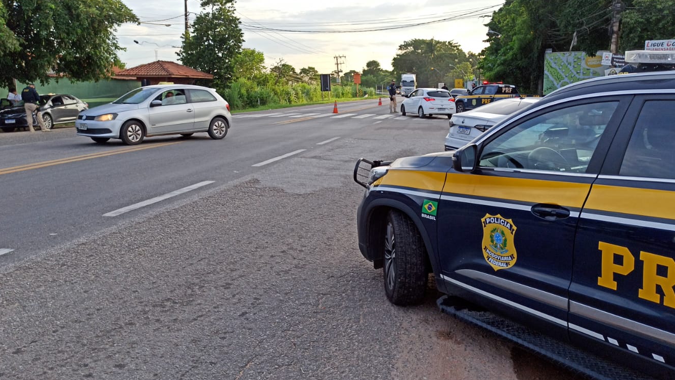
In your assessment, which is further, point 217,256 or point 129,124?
point 129,124

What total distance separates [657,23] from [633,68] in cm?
3022

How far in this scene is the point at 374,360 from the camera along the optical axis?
3.49m

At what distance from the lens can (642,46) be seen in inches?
1235

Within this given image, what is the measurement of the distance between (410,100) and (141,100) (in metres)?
17.9

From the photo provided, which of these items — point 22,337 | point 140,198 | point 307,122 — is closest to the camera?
point 22,337

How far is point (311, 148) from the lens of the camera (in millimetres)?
14539

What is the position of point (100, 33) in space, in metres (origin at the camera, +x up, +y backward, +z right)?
(6.85, -25.29, -10.35)

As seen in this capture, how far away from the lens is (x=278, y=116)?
31126 mm

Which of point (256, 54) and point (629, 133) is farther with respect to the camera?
point (256, 54)

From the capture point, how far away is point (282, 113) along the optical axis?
3560 centimetres

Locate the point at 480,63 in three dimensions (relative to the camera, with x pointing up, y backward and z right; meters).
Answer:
(15.01, -67.13, 17.03)

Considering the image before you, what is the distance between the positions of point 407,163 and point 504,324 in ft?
4.60

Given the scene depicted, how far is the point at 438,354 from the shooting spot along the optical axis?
11.8ft

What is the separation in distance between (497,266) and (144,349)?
223 centimetres

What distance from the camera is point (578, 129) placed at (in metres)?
3.14

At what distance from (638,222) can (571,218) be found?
355mm

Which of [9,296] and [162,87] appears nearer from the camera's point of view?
[9,296]

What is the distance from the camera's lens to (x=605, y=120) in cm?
293

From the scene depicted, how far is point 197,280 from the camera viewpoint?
15.9 feet

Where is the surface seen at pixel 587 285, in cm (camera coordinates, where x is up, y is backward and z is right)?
(-47, -275, 123)

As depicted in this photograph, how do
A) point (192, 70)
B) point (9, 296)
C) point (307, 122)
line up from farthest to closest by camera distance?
point (192, 70)
point (307, 122)
point (9, 296)

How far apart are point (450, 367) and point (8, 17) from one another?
954 inches
